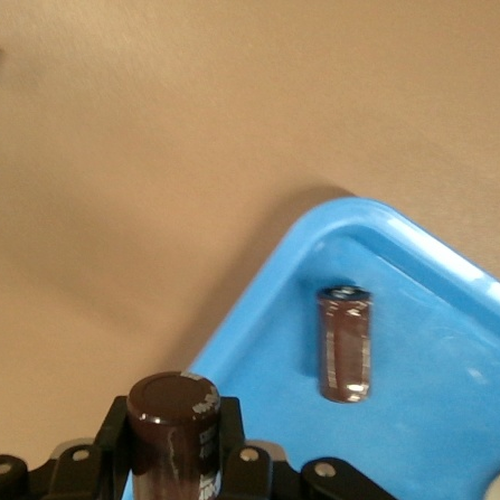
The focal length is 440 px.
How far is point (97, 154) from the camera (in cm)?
25.4
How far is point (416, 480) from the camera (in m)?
0.28
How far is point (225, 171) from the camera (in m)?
0.25
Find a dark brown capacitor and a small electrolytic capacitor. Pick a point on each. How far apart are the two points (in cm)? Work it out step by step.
Dark brown capacitor: pixel (172, 407), depth: about 13.3 cm
Small electrolytic capacitor: pixel (345, 304), depth: about 22.9 cm
Gap across the image: about 8.8 cm
Depth gap = 22.9 - 13.3 = 9.6 cm
Straight-line distance = sqrt(gap across the image^2 + depth gap^2) = sqrt(8.8^2 + 9.6^2) = 13.0 cm
